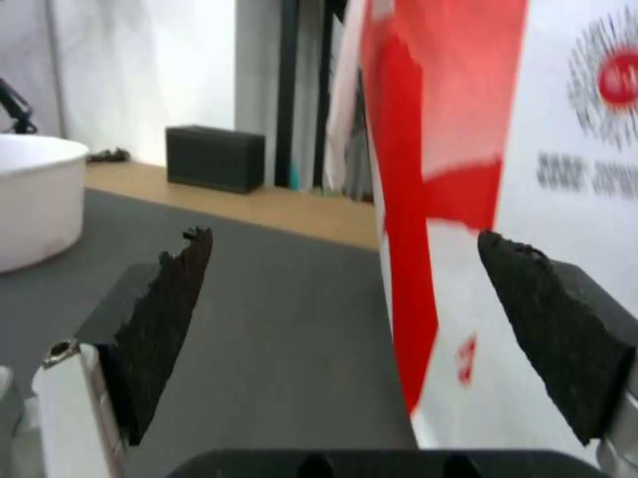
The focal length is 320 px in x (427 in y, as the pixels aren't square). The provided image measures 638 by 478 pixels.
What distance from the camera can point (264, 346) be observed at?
0.330 meters

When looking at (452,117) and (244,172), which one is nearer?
(452,117)

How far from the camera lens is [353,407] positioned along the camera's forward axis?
281 millimetres

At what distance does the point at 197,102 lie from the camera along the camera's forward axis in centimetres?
85.5

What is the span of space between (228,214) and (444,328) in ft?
1.718

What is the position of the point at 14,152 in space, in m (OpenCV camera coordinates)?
(-0.468, -0.098, 0.489)

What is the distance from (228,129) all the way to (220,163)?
0.143m

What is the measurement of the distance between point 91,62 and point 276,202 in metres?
0.642

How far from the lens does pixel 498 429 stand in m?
0.176

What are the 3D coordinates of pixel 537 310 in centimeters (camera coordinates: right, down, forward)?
(6.5, 1.6, 9.6)

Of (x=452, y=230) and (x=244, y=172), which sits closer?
(x=452, y=230)

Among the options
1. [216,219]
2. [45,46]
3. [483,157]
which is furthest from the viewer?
[45,46]

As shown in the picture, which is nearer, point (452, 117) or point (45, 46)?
point (452, 117)

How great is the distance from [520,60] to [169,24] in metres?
0.900

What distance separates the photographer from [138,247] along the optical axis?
464mm

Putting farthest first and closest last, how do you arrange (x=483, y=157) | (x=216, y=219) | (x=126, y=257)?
(x=216, y=219)
(x=126, y=257)
(x=483, y=157)

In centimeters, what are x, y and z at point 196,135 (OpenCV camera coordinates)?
(-28.6, -17.7, 73.9)

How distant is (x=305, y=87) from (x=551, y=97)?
4.018 ft

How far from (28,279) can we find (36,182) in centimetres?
8.4

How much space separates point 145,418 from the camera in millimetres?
88

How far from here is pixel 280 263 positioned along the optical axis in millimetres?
489

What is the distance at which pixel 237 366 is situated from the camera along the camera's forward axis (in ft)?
0.990

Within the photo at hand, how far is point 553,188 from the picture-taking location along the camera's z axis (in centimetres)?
15.1
